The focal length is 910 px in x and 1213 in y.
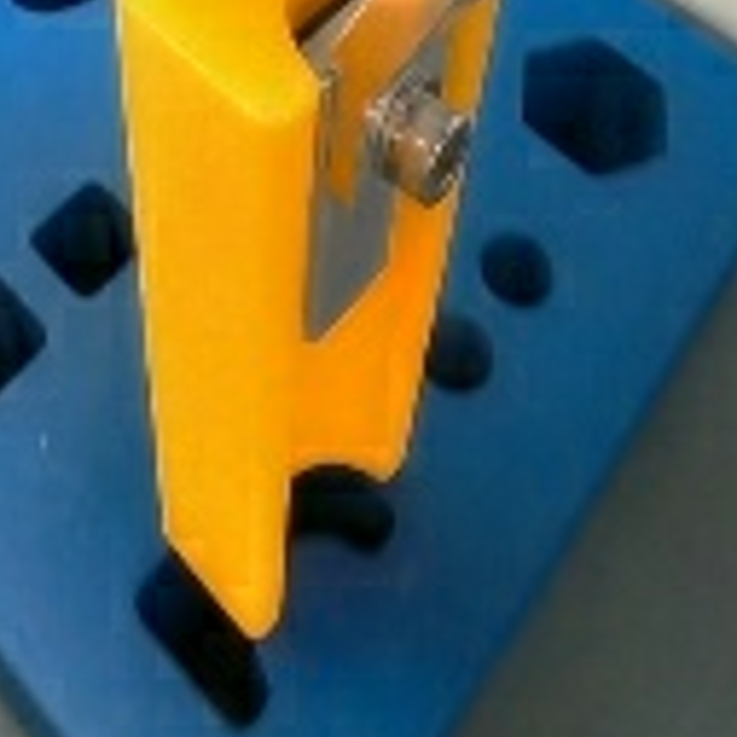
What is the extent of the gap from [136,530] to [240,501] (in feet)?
0.13

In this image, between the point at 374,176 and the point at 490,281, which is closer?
the point at 374,176

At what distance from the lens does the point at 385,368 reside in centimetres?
17.7

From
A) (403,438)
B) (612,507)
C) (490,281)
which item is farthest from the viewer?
(612,507)

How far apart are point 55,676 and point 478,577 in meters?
0.09

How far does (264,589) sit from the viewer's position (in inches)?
6.71

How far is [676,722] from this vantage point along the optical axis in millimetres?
238

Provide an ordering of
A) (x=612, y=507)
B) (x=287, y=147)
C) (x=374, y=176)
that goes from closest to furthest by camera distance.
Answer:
1. (x=287, y=147)
2. (x=374, y=176)
3. (x=612, y=507)

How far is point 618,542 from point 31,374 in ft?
0.52

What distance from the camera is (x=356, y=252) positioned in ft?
0.45

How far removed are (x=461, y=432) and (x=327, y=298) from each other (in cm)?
7.4

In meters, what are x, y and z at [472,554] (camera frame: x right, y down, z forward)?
(0.021, 0.029, 0.194)

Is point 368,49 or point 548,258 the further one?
point 548,258

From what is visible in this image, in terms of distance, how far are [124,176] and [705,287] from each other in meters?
0.15

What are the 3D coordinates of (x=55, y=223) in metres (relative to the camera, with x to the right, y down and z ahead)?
(-0.079, -0.028, 0.221)

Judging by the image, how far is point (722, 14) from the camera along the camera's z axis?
0.07 meters

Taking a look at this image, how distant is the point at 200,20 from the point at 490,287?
0.456ft

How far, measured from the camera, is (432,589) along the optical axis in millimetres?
189

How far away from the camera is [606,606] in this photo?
249 mm

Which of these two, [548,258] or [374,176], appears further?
[548,258]

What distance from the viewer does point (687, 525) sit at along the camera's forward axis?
26.4 cm

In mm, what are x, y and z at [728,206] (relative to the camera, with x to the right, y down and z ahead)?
(92, -31, 250)

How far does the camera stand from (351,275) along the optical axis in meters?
0.14
